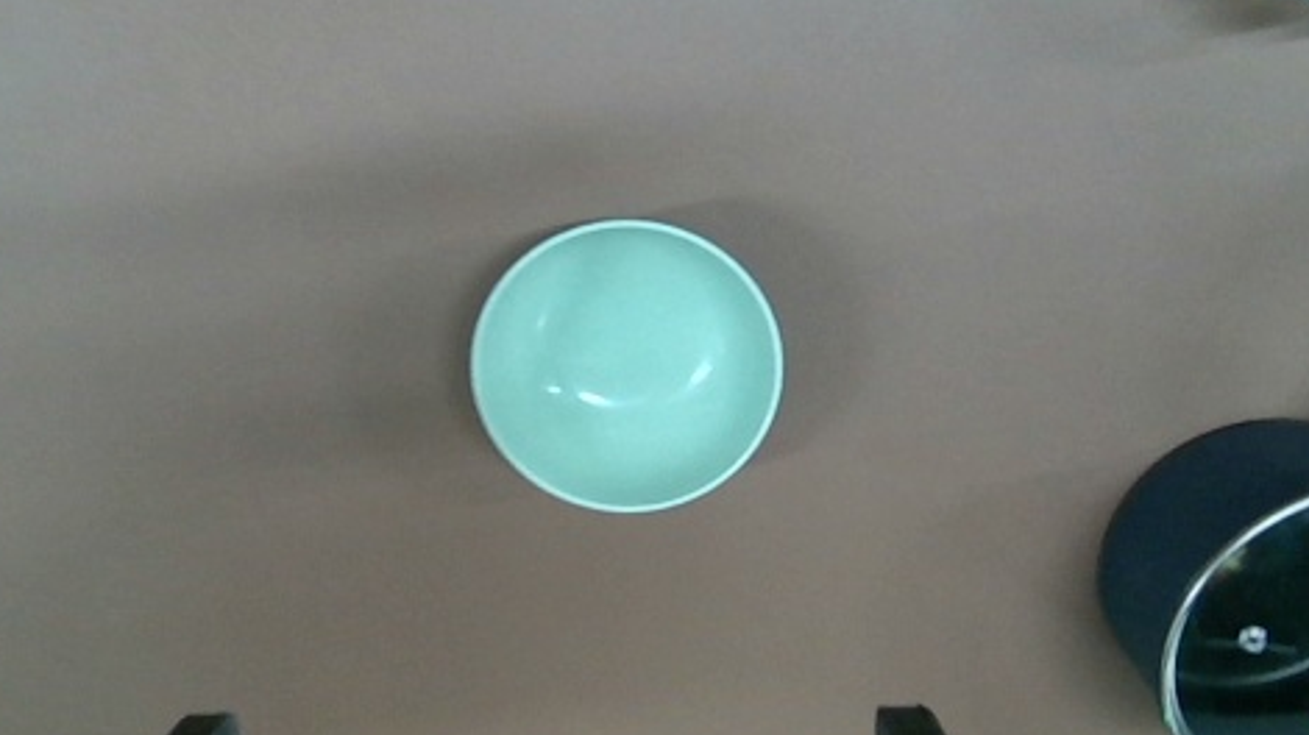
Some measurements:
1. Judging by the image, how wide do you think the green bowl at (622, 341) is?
14.0 centimetres.
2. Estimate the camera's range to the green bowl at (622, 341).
51.4 centimetres.
